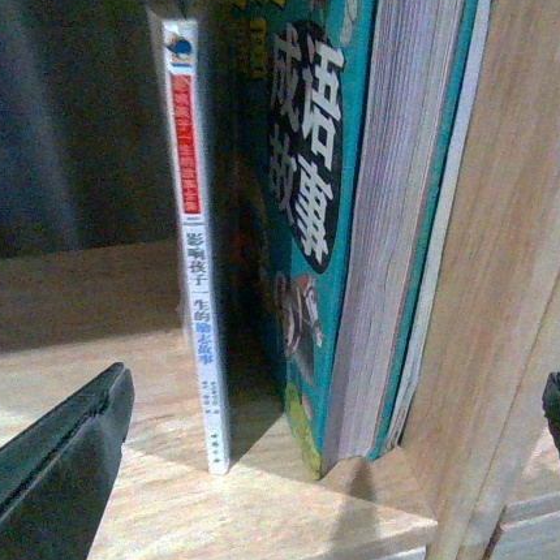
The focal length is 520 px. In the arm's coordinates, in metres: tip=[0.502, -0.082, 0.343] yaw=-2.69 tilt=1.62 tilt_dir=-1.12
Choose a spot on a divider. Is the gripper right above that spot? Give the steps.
Divider: pixel (526, 285)
Going straight down, the gripper lands: below the image
Gap right in the image ≈ 0.068 m
Gap up in the image ≈ 0.067 m
Image right, in the arm's axes = (cos(yaw), sin(yaw)) = (cos(-2.69), sin(-2.69)) = (-0.900, -0.436)
Image up, in the arm's axes = (-sin(yaw), cos(yaw)) = (0.436, -0.900)
Move = gap right * image right + gap up * image up = 0.068 * (-0.900, -0.436) + 0.067 * (0.436, -0.900) = (-0.032, -0.090) m
Goal = tip + move = (0.502, -0.082) + (-0.032, -0.090) = (0.470, -0.172) m
Length of the move = sqrt((-0.032)^2 + (-0.090)^2) = 0.096 m
Lined up (within 0.02 m)? 0.096 >= 0.02, so no
